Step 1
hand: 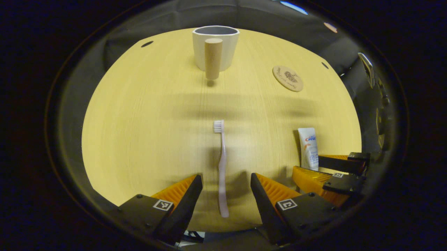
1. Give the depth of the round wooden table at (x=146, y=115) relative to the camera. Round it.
0.17m.
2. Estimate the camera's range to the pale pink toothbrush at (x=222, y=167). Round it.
0.15m.
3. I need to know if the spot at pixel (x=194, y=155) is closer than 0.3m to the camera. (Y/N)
Y.
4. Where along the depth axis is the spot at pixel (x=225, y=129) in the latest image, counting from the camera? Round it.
0.17m.
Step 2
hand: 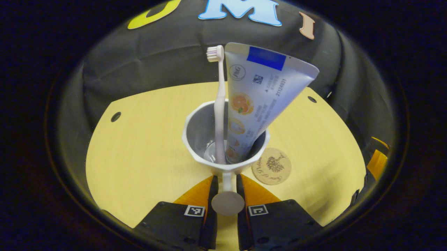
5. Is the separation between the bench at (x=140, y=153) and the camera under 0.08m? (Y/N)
N.
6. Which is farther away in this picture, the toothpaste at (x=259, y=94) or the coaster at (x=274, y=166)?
The coaster.
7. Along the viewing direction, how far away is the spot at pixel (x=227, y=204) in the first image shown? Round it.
0.14m.
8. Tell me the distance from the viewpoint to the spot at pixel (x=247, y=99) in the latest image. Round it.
0.07m.
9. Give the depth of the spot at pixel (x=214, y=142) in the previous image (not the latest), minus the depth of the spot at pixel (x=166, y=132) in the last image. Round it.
-0.08m.
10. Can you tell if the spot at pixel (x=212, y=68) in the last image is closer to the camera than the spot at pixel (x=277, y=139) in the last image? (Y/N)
N.
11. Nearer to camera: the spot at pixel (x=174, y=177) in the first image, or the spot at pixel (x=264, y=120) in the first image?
The spot at pixel (x=174, y=177) in the first image.
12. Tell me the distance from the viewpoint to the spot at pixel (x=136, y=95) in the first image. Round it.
0.18m.
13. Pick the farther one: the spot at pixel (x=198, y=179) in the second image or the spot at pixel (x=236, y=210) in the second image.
The spot at pixel (x=198, y=179) in the second image.
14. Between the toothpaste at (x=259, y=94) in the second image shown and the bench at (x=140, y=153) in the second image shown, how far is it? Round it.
0.27m.
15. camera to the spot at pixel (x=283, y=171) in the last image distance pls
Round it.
0.18m.
